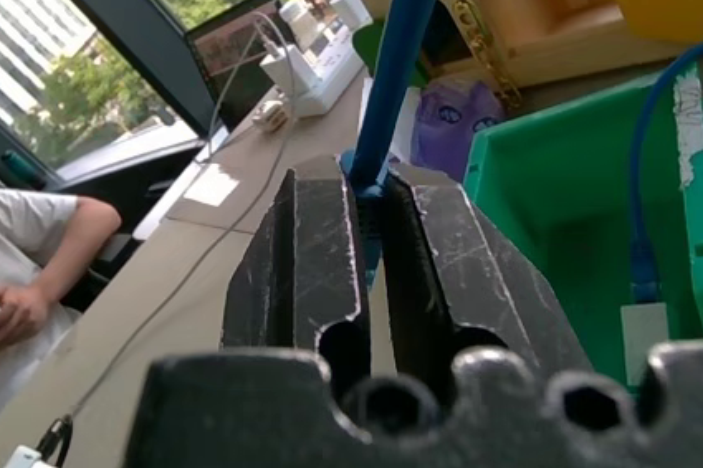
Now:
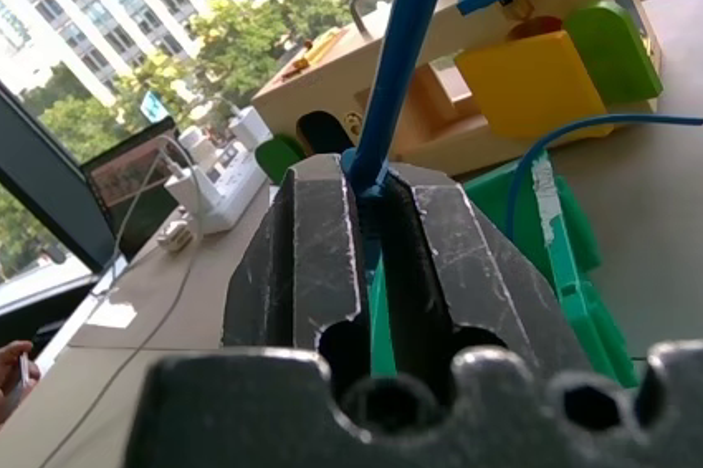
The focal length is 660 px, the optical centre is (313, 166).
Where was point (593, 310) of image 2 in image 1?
out of view
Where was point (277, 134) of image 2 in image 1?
[376, 19]
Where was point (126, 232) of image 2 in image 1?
[226, 104]
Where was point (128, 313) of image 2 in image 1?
[223, 189]
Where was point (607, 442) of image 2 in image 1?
on the gripper
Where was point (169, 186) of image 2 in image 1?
[265, 64]
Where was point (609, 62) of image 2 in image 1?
out of view
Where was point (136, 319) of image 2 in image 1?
[229, 199]
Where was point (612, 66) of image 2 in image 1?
out of view
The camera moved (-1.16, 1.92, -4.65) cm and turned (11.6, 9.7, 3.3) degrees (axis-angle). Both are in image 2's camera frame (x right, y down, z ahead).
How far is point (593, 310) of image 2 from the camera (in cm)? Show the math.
In image 1: out of view, so can't triangulate
Depth by eye ≈ 29.1 cm
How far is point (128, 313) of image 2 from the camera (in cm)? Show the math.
In image 1: (223, 189)
Lens distortion: small
Corrected for the turn = (223, 189) rotated by (-11.6, -9.7, -3.3) degrees = (106, 338)
Parallax in y = 338 − 313 = 25 px
Pixels from centre = 338 − 166 = 172 px
Depth = (focal length × move down − pixels from centre × move ahead) ÷ parallax = (660 × 1.92 − 172 × (-4.65)) ÷ 25 = (1267.2 − (-799.8)) ÷ 25 = 2067 ÷ 25 = 82.7 cm
